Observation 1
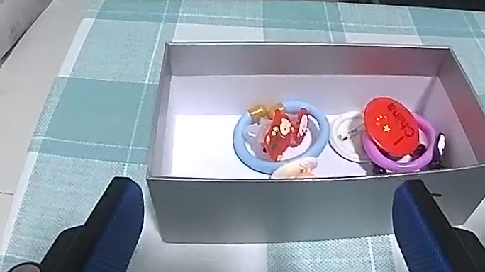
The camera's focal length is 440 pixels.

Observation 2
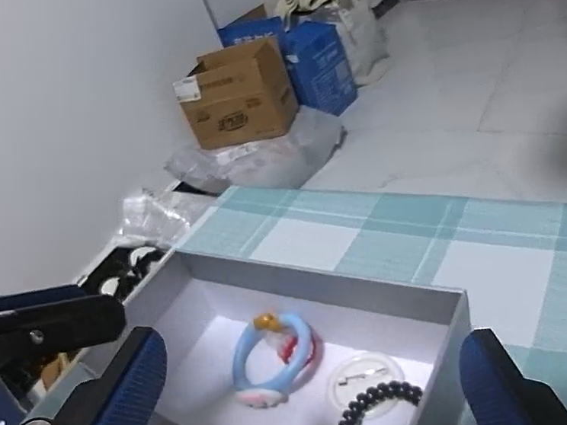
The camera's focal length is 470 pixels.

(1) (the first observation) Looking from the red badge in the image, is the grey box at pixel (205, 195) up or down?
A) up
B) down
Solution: B) down
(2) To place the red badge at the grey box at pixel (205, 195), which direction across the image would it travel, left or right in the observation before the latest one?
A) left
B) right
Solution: A) left
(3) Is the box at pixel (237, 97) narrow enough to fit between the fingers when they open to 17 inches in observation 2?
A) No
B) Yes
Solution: B) Yes
